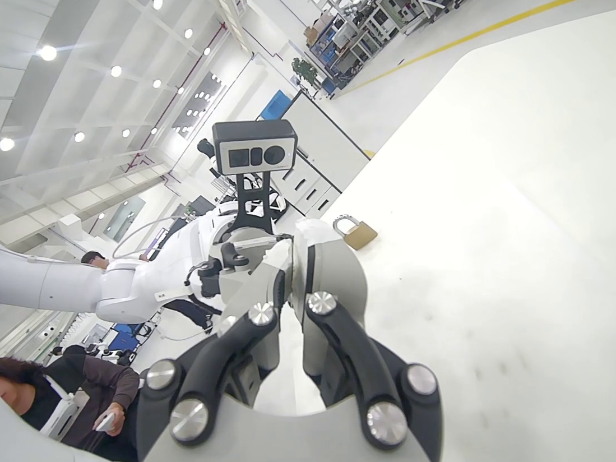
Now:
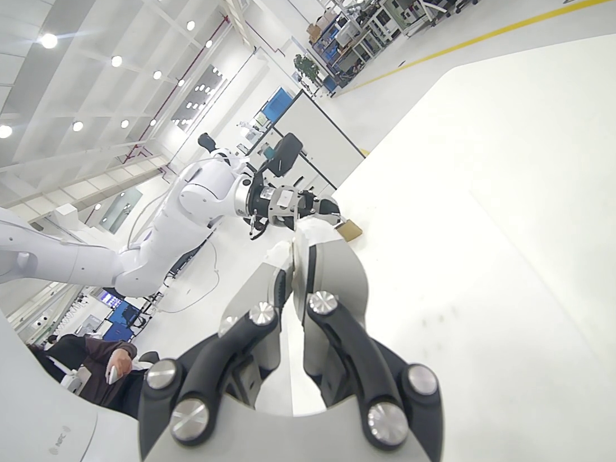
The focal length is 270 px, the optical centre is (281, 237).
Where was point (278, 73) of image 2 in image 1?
[276, 77]
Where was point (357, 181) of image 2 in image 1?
[366, 183]
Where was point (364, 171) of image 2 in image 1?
[371, 172]
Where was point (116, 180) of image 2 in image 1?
[119, 189]
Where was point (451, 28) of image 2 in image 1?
[450, 23]
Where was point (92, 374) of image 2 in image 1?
[90, 398]
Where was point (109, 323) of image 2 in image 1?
[114, 332]
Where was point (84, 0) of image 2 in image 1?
[80, 12]
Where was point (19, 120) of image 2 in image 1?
[21, 132]
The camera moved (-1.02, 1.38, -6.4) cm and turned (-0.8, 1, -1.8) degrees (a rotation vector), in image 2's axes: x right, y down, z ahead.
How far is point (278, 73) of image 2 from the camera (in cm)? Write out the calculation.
Match in image 1: (276, 77)
Lens distortion: small
With the camera's turn undone = (276, 77) rotated by (0.8, -1, 1.8) degrees = (276, 72)
Disparity in x = 276 − 278 = -2 px, too small to triangulate
Depth ≈ 599.4 cm
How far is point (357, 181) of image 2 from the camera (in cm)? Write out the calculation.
Match in image 1: (366, 183)
Lens distortion: small
With the camera's turn undone = (366, 183) rotated by (0.8, -1, 1.8) degrees = (363, 182)
Disparity in x = 363 − 357 = 6 px, too small to triangulate
Depth ≈ 60.7 cm
